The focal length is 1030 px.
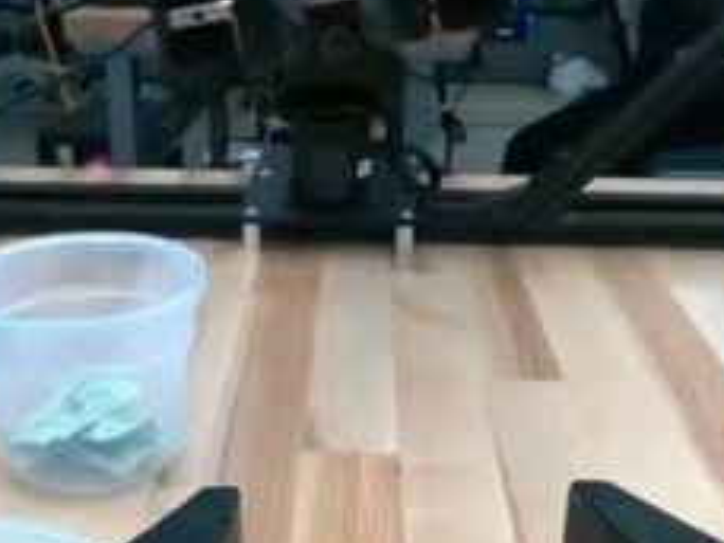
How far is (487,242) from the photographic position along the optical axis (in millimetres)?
750

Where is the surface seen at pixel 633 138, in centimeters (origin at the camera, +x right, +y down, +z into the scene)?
(18.8, -9.1, 73.0)

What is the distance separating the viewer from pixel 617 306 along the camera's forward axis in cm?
64.1

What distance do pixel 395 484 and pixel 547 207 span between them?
359mm

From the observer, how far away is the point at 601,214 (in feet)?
2.486

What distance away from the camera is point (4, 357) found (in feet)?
1.291

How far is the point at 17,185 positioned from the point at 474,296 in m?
0.377

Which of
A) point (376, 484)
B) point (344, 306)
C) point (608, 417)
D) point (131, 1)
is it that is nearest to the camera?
point (376, 484)

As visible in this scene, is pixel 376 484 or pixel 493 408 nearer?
pixel 376 484

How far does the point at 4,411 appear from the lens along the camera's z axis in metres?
0.408

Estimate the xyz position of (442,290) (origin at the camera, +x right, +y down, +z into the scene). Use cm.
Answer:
(5.1, 1.3, 65.8)

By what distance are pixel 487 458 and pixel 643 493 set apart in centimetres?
6.9

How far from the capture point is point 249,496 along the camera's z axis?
423 millimetres

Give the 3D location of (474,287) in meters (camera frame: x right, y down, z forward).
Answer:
(0.072, 0.011, 0.665)

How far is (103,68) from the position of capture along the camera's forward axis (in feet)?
6.835

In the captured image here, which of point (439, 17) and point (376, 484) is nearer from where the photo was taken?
point (376, 484)

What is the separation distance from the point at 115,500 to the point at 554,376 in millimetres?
242

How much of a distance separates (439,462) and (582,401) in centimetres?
9.8

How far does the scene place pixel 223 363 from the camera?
545mm

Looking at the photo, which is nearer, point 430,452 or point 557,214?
point 430,452

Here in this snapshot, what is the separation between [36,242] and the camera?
0.455m

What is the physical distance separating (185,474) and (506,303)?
0.271 meters

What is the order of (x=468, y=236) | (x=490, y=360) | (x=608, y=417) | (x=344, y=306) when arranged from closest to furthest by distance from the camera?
(x=608, y=417) < (x=490, y=360) < (x=344, y=306) < (x=468, y=236)
